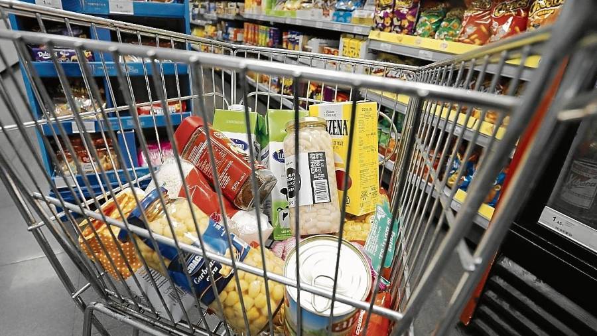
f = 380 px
straight-line distance the jar metal lid at (306, 122) to pixel (280, 125) (cm): 6.7
straight-line distance the red package at (159, 109) to the green juice carton at (277, 169) (cm): 83.3
straight-line distance the glass jar of white beans at (310, 178) to the metal can lid at (325, 272) (cm): 14.6
straight-line distance pixel (570, 101) to pixel (215, 234) (cm): 34.6
lens-to-glass jar of white beans at (310, 178) distance (cm): 52.8
lens-to-red package at (159, 109) distance (cm): 126.7
distance from camera to the metal can lid at (325, 272) (cm): 42.4
